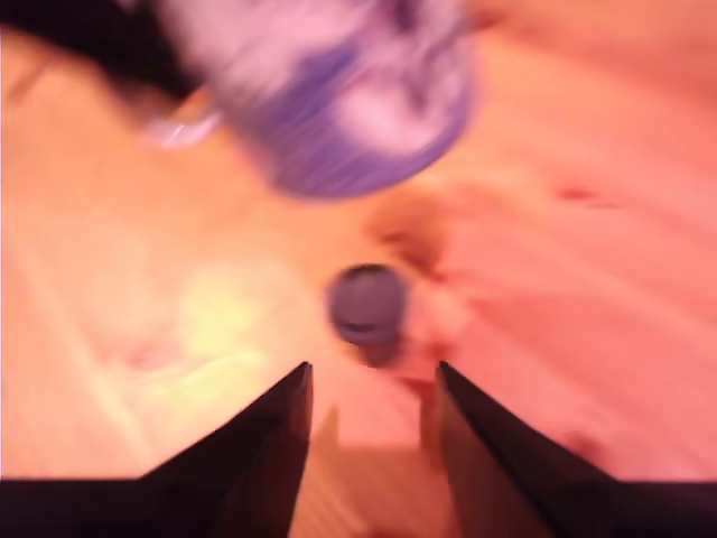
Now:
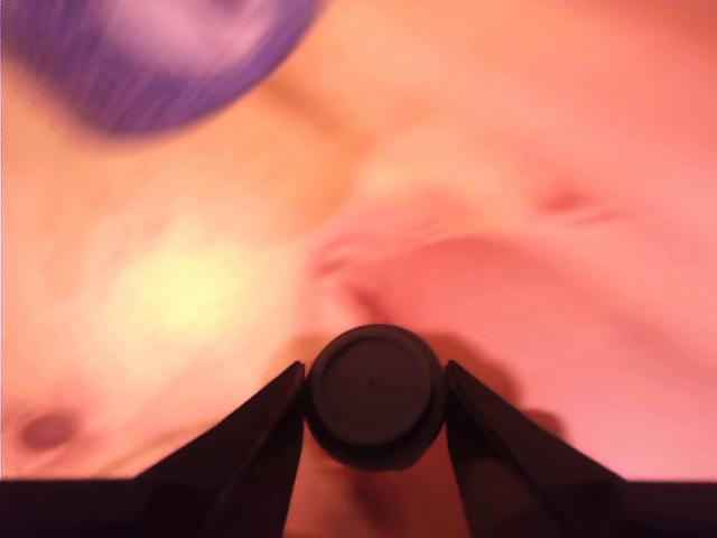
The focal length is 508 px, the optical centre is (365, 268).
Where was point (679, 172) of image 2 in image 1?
[655, 176]
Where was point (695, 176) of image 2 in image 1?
[667, 179]
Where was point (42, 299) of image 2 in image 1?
[142, 267]
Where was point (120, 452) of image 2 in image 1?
[211, 374]
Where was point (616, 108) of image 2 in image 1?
[605, 135]
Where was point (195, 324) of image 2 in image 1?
[273, 283]
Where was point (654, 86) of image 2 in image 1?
[633, 121]
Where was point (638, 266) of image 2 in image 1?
[626, 239]
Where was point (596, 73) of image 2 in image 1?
[588, 112]
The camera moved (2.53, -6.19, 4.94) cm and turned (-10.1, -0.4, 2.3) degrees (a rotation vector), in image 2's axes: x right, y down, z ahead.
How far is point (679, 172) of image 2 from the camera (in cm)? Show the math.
Match in image 1: (655, 176)
Lens distortion: small
Corrected for the turn = (655, 176) rotated by (10.1, 0.4, -2.3) degrees = (669, 66)
Parallax in y = 66 − 172 = -106 px
Pixels from centre = 66 − 268 = -202 px
Depth = (focal length × move down − pixels from centre × move ahead) / parallax = (508 × (-6.19) − (-202) × 4.94) / (-106) = (-3144.52 − (-997.88)) / (-106) = -2146.64 / (-106) = 20.3 cm
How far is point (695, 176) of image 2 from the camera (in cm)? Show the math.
Match in image 1: (667, 179)
Lens distortion: small
Corrected for the turn = (667, 179) rotated by (10.1, 0.4, -2.3) degrees = (681, 69)
Parallax in y = 69 − 176 = -107 px
Pixels from centre = 69 − 268 = -199 px
Depth = (focal length × move down − pixels from centre × move ahead) / parallax = (508 × (-6.19) − (-199) × 4.94) / (-107) = (-3144.52 − (-983.06)) / (-107) = -2161.46 / (-107) = 20.2 cm
